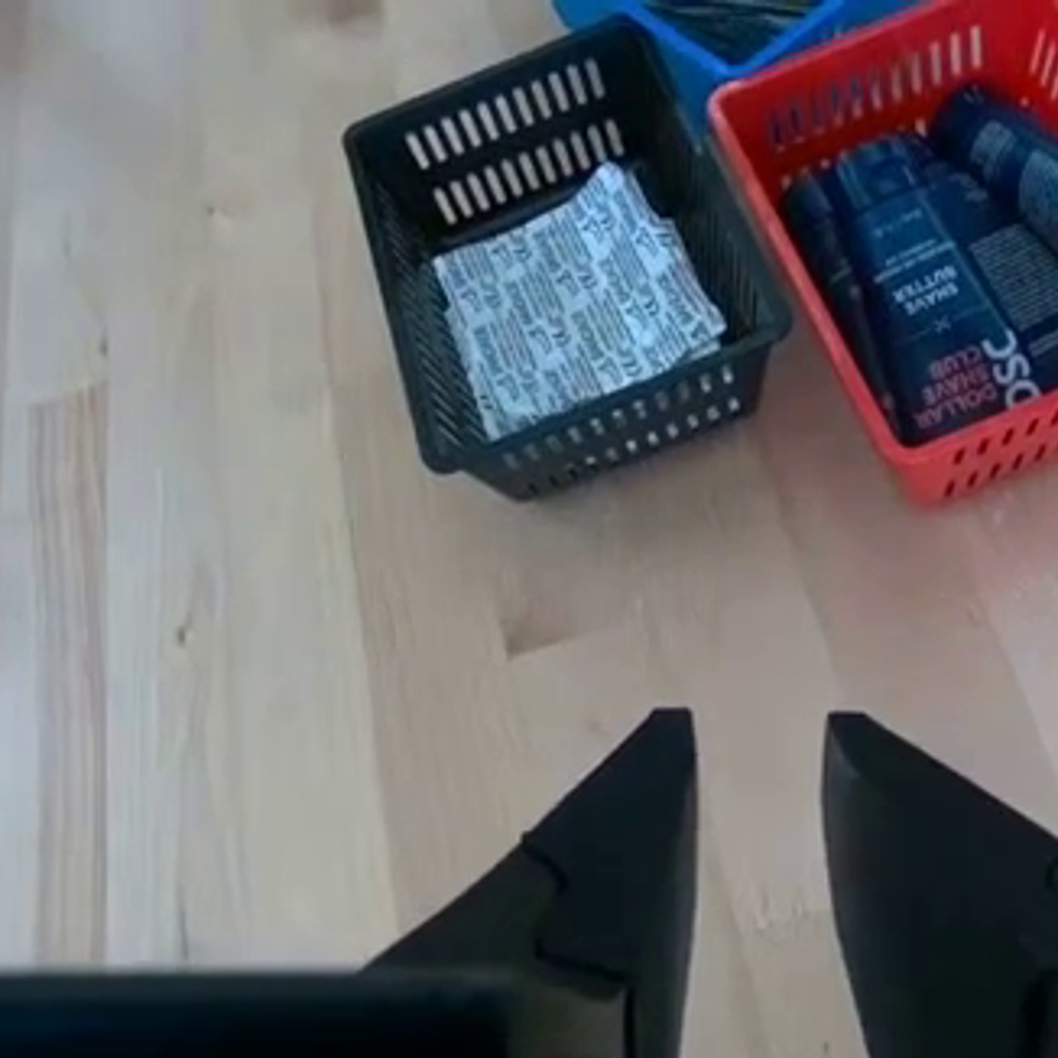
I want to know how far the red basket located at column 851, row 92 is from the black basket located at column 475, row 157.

0.137 metres

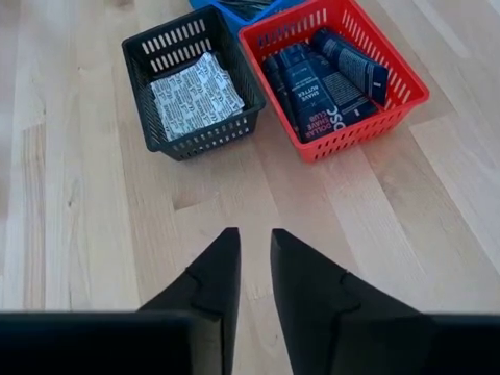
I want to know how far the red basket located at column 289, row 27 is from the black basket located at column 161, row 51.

0.143 metres

